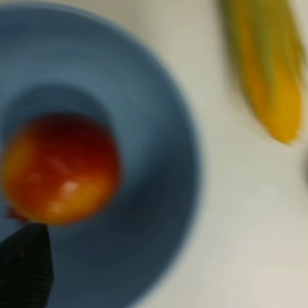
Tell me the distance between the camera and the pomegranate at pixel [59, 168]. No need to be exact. About 24 centimeters.
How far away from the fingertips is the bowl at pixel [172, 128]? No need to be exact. About 15 centimeters.
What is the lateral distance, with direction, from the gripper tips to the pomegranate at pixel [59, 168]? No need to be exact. Left by 8 centimeters.
